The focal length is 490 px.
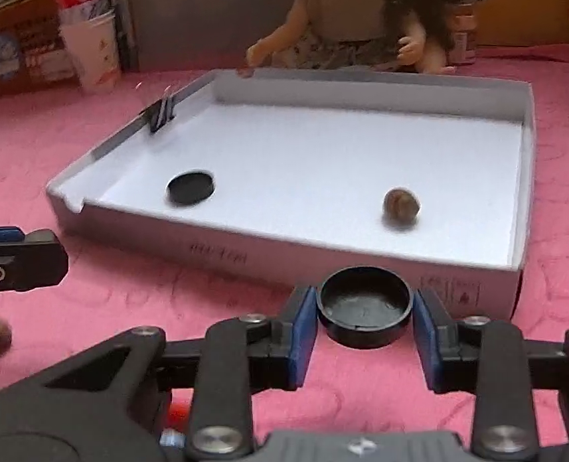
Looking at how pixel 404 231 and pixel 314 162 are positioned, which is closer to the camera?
pixel 404 231

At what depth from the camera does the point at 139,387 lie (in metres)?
0.077

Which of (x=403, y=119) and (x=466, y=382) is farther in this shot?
(x=403, y=119)

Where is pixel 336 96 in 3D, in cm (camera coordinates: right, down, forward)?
(4.5, -11.9, 42.5)

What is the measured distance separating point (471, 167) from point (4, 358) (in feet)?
1.052

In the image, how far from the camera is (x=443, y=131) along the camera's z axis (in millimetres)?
366

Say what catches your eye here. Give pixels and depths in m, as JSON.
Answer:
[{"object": "brown nut", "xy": [402, 208], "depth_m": 0.279}, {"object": "binder clip", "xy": [161, 116], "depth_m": 0.414}, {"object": "black disc", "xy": [191, 187], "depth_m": 0.345}, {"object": "black cap", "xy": [365, 303], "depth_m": 0.143}]

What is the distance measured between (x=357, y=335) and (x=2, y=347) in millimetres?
224

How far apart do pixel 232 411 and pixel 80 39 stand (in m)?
0.607

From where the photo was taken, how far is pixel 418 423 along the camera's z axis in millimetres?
183

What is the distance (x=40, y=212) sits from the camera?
366 mm

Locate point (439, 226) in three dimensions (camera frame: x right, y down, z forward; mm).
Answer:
(90, -2, 278)

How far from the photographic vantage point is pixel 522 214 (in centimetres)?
23.8

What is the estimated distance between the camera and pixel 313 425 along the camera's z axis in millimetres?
192

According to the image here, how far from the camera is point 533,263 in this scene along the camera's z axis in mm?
239

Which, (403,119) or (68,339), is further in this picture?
(403,119)

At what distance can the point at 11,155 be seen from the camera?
48.1cm

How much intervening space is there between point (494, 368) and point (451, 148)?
0.963 feet
